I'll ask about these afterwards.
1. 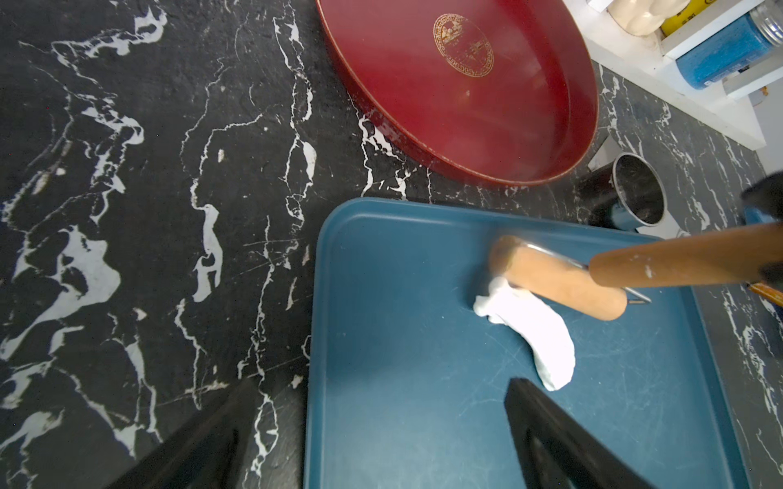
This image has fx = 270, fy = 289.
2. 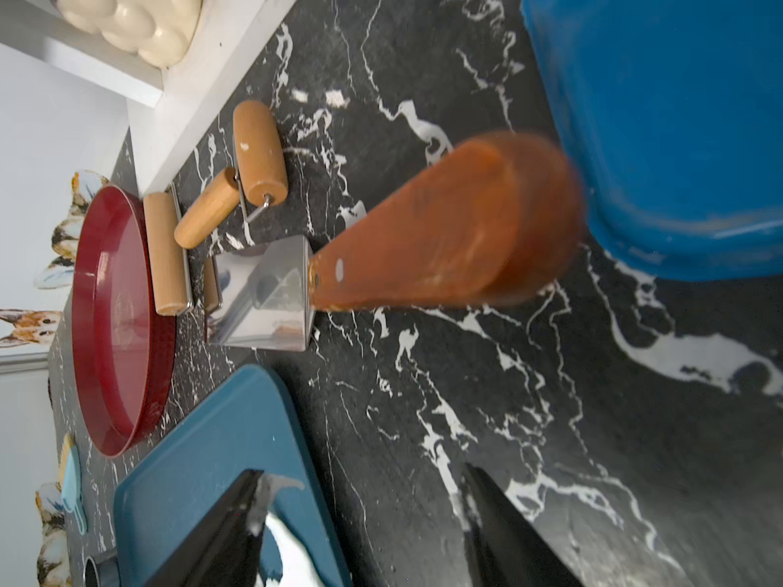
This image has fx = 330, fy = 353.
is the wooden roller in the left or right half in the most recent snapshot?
left
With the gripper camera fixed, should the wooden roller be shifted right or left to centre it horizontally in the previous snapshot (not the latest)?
left
